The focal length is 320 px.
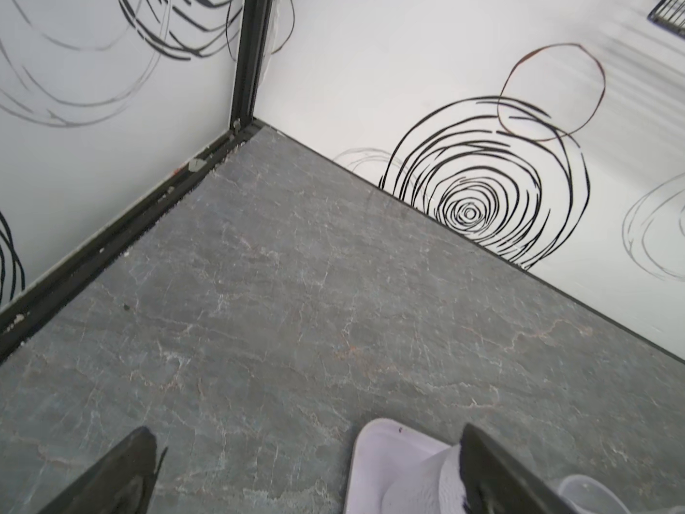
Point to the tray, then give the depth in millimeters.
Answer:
[375, 462], 299 millimeters

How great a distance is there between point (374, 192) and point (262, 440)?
391 mm

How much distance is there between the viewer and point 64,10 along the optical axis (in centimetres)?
23.0

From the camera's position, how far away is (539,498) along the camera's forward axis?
7.0cm

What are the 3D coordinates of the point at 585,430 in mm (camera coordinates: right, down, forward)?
(293, 197, 430)

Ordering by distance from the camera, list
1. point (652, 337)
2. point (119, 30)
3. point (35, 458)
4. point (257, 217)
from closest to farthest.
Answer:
point (35, 458) → point (119, 30) → point (257, 217) → point (652, 337)

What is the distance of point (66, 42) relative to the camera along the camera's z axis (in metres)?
0.242

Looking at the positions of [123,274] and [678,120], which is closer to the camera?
[123,274]

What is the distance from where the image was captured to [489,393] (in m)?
0.403

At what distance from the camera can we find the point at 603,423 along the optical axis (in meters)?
0.449

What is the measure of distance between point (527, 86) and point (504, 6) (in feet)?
0.330

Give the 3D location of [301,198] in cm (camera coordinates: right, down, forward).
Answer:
(-6.2, -8.0, 47.4)

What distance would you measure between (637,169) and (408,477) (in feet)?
1.673

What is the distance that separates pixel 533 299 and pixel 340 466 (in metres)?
0.413

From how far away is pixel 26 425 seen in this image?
0.704ft

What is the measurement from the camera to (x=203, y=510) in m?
0.232

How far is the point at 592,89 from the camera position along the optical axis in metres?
0.457

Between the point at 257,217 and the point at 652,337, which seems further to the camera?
the point at 652,337
